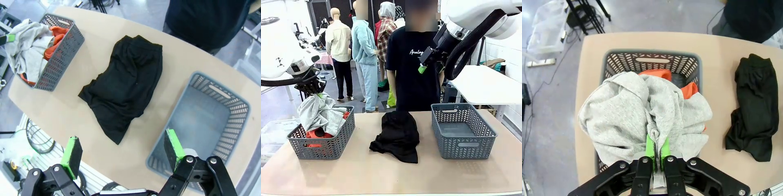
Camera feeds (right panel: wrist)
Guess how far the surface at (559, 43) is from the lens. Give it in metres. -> ~1.310m.
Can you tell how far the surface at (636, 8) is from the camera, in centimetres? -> ~145.9cm.
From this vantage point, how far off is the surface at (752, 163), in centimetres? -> ~40.0cm.
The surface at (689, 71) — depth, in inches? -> ~15.1in.
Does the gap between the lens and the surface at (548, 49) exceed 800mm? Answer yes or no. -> Yes.
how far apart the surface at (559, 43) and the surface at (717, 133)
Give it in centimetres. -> ~165.4cm.
